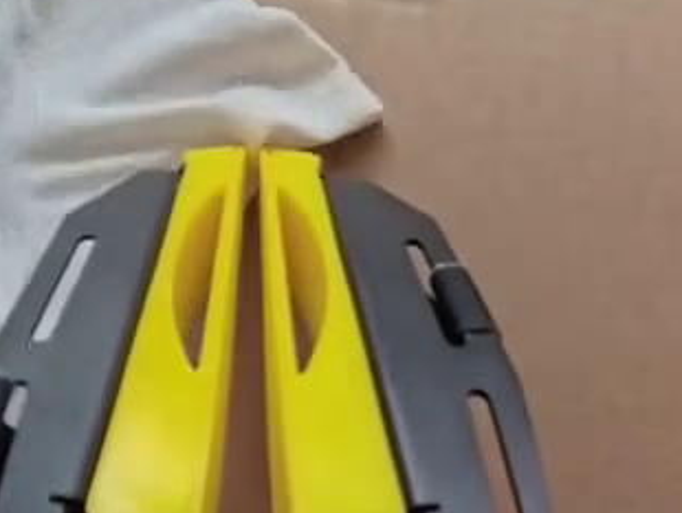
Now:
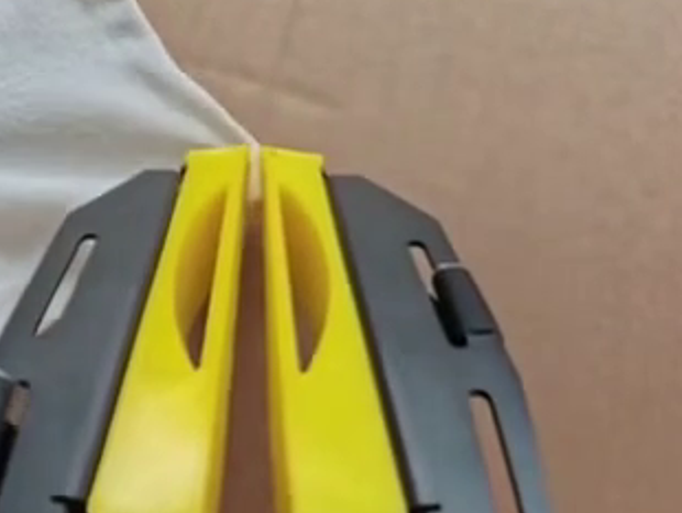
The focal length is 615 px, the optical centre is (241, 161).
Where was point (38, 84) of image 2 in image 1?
[144, 36]
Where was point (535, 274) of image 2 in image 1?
[643, 116]
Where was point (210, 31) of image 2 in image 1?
out of view
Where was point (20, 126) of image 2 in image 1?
[137, 76]
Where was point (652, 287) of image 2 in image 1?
out of view
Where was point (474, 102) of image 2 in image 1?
out of view
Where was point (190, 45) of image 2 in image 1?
out of view
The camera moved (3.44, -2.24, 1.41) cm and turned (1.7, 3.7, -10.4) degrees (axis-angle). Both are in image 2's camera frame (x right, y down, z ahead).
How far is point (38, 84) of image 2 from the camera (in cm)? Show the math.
Same point in image 1: (144, 36)
Lens distortion: too large to triangulate
Estimated depth ~ 24.2 cm
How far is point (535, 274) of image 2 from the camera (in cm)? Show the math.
Same point in image 1: (643, 116)
Lens distortion: too large to triangulate
Estimated depth ~ 19.1 cm
